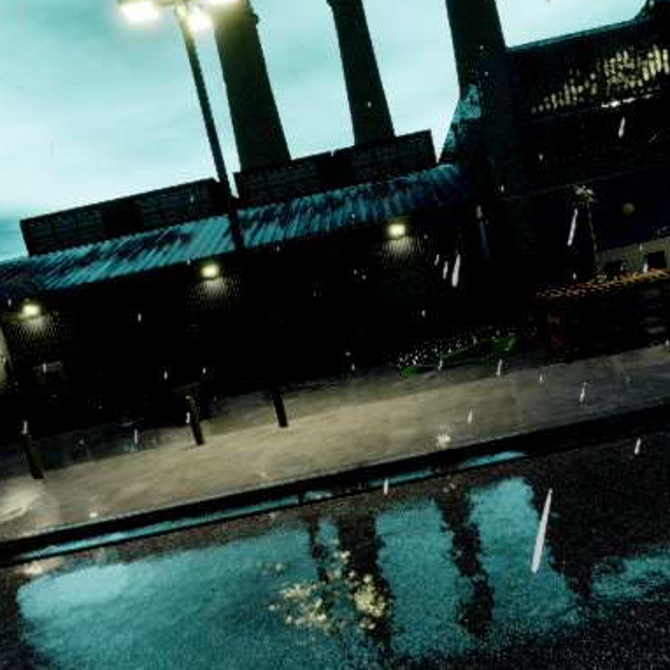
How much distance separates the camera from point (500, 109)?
19.9m

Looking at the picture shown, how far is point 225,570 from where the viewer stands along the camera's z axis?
6.86 metres

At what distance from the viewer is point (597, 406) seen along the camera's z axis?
9009 millimetres

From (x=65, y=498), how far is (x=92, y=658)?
656 centimetres

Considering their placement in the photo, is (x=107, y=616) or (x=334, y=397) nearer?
(x=107, y=616)

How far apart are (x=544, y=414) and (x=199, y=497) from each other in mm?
5926

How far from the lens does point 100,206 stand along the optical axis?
32594mm

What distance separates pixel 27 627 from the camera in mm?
6724

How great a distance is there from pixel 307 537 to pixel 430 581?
7.49 feet

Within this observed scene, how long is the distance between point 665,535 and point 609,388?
5350mm

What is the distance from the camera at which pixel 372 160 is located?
30927mm

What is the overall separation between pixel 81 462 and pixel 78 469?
1.87 metres

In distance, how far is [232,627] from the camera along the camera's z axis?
5503 millimetres

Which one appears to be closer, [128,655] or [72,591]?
[128,655]

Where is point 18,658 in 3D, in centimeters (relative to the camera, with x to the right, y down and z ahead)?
(-323, 337, 602)

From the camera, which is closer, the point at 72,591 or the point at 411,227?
the point at 72,591

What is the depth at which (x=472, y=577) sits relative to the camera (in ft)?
17.1

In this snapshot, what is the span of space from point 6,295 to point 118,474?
15.4m

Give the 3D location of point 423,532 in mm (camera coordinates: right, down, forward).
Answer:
(1082, 2373, 6501)

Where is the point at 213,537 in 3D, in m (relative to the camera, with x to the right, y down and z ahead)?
(-1.69, 2.92, 8.10)

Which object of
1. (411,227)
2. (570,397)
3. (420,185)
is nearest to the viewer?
(570,397)

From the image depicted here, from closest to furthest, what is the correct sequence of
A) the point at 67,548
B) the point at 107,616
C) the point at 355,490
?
the point at 107,616 < the point at 355,490 < the point at 67,548

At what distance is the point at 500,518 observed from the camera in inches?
250
